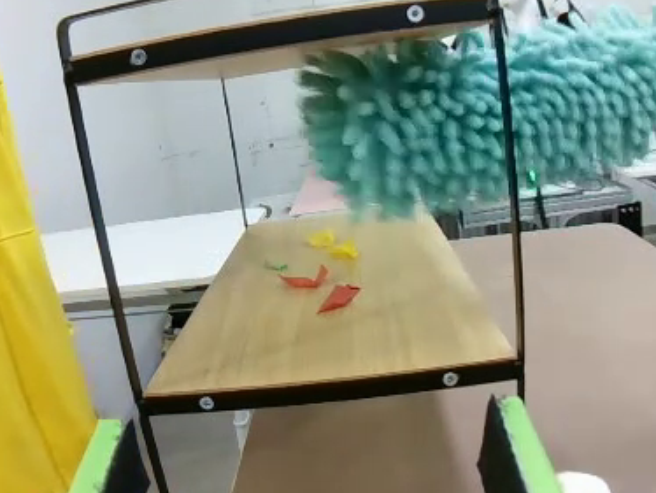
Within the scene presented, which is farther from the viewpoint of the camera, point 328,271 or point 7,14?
point 7,14

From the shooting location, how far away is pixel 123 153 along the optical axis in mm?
2831

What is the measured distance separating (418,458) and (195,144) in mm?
3331

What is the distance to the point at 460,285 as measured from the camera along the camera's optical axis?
0.427 metres

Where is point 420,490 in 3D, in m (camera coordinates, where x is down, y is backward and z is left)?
(0.188, -0.466, -0.074)

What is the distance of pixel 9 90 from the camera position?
5.928 feet

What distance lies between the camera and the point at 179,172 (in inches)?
144.25

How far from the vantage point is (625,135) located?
0.375 metres

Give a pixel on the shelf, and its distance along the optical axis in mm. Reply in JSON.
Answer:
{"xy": [295, 348], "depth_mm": 362}

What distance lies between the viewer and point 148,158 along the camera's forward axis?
3.210 metres

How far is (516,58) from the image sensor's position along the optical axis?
35.9 centimetres

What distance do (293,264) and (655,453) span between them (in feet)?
1.125

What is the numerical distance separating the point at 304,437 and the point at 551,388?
9.55 inches

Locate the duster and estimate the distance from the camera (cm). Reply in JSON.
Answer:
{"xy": [576, 100], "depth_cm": 35.6}

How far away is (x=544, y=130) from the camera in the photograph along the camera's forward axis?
0.360m

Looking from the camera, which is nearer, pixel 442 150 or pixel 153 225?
pixel 442 150

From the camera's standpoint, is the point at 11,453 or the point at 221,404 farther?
the point at 11,453

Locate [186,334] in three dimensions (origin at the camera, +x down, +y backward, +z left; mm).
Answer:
(57, -399, 90)

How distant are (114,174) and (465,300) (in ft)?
8.345
